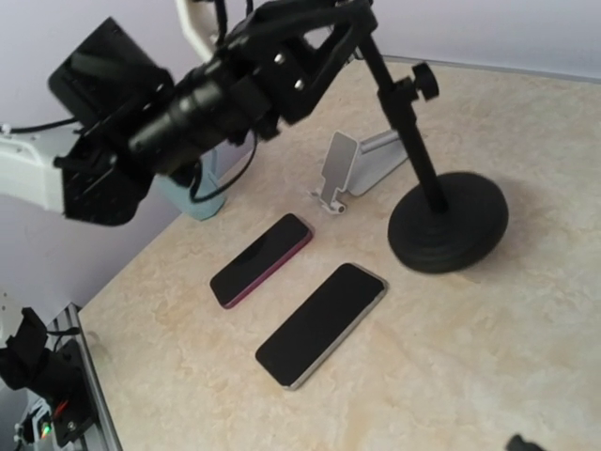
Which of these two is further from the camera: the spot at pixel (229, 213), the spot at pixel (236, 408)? The spot at pixel (229, 213).
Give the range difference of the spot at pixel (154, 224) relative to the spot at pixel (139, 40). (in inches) Approximately 4.6 in.
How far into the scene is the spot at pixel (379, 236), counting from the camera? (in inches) Approximately 21.2 in.
